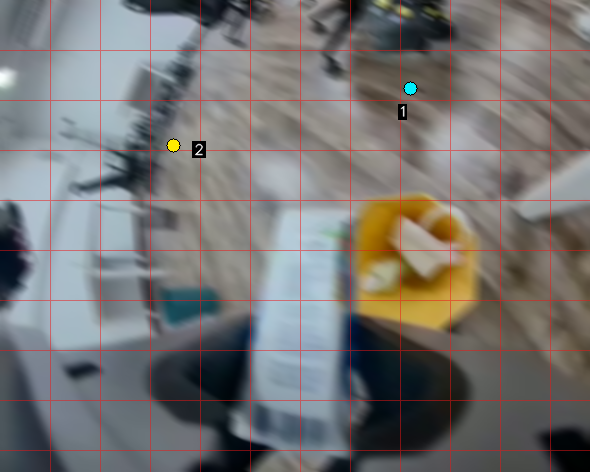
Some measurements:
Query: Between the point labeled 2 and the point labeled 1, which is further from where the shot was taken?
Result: point labeled 2
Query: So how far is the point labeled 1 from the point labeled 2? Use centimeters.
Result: 239.7
